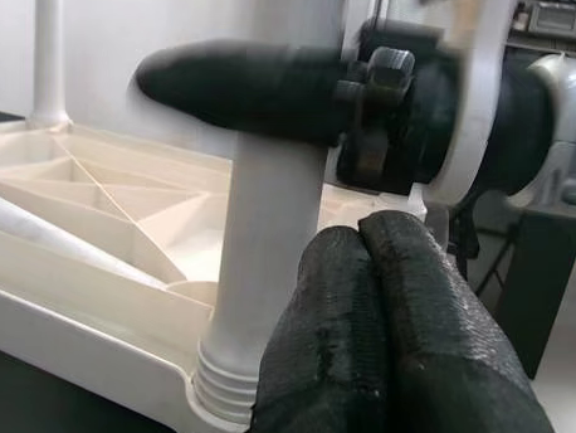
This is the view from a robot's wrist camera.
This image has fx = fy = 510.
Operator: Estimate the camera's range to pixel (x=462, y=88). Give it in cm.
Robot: about 16.7 cm
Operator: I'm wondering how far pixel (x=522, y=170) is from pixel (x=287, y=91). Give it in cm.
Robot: about 9.0 cm
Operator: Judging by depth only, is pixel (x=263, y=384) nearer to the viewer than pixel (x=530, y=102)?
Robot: yes
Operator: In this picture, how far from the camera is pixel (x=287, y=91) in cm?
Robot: about 16.5 cm
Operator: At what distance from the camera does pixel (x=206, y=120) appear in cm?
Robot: about 17.3 cm
